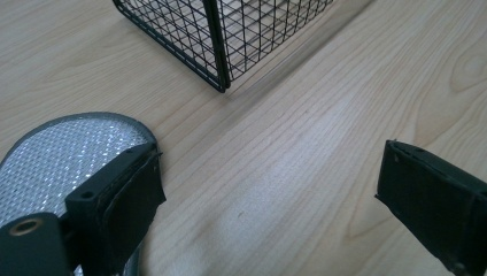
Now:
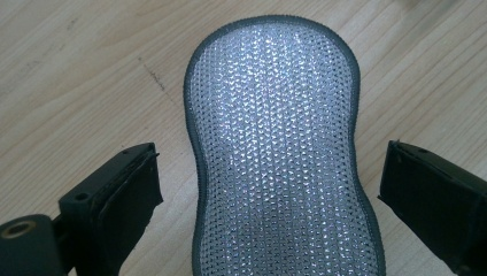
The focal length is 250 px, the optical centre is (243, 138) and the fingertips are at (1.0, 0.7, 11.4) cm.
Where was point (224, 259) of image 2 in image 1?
out of view
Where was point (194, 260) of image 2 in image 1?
out of view
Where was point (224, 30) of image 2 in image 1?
[48, 125]
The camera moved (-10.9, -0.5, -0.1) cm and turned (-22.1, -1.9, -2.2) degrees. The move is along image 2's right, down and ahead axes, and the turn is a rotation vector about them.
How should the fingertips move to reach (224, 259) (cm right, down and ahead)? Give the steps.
Match in image 1: out of view, so can't triangulate
Estimated depth ≈ 12.8 cm
Right of the camera = (x - centre x) · depth / focal length = (224 - 243) · 12.8 / 250 = -1.0 cm
Down from the camera = (y - centre y) · depth / focal length = (259 - 138) · 12.8 / 250 = 6.2 cm
From the fingertips = (right, down, depth) - fingertips = (-1.0, 6.2, 12.8) - (1.0, 0.7, 11.4) = (-2.0, 5.5, 1.4) cm
Between the fingers? no
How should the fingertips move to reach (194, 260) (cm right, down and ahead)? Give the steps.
Match in image 1: out of view, so can't triangulate
Estimated depth ≈ 13.2 cm
Right of the camera = (x - centre x) · depth / focal length = (194 - 243) · 13.2 / 250 = -2.6 cm
Down from the camera = (y - centre y) · depth / focal length = (260 - 138) · 13.2 / 250 = 6.4 cm
From the fingertips = (right, down, depth) - fingertips = (-2.6, 6.4, 13.2) - (1.0, 0.7, 11.4) = (-3.6, 5.7, 1.8) cm
Between the fingers? no
